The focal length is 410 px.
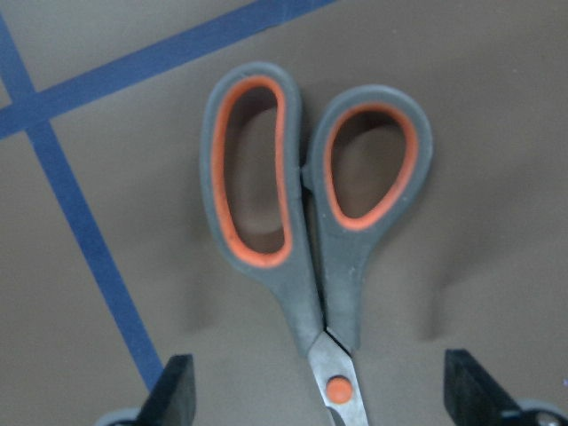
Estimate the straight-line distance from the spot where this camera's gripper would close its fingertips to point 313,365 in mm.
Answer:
5

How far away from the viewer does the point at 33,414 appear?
16.9 cm

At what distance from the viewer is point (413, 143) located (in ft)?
0.453

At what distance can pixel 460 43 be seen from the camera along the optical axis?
14.1cm

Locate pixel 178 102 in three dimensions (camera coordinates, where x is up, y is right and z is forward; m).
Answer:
(0.040, -0.038, 0.147)

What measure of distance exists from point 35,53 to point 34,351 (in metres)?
0.114

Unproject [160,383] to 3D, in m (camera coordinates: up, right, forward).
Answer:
(-0.051, -0.038, 0.125)

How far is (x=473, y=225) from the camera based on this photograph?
0.494 ft

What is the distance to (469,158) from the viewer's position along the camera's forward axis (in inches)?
5.78

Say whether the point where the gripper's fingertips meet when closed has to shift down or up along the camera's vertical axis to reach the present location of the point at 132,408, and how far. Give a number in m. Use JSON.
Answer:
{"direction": "down", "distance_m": 0.021}

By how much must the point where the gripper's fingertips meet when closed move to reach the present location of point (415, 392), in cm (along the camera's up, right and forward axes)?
(-1.2, 3.9, 0.1)

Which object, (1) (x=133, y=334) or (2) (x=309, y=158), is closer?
(2) (x=309, y=158)

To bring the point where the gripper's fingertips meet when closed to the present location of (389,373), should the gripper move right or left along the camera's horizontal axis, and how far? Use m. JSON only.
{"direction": "right", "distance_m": 0.028}

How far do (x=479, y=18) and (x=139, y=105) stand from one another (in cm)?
12.1

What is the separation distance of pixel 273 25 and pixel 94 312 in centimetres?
12.7

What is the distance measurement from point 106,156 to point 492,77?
0.458 feet

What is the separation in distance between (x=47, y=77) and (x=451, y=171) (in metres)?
0.148

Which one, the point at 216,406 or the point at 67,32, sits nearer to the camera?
the point at 67,32

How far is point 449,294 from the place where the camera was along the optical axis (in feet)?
0.508

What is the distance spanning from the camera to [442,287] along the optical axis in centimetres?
15.5

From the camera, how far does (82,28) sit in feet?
0.473

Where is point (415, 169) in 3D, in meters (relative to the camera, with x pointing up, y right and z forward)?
(0.015, 0.044, 0.139)

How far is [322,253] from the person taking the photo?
0.145m

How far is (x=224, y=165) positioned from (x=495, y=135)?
0.097 meters
